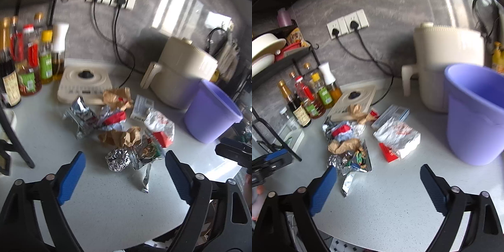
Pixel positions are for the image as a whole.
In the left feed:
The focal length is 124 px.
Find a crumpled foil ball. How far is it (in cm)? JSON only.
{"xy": [117, 159], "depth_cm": 21.4}
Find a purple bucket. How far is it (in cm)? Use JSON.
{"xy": [212, 114], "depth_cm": 28.3}
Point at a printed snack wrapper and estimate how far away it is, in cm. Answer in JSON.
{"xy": [148, 152], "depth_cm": 22.9}
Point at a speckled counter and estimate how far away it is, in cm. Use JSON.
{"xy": [104, 208], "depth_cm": 17.4}
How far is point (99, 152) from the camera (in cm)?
25.0
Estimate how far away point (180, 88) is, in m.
0.39
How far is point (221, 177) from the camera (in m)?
0.27
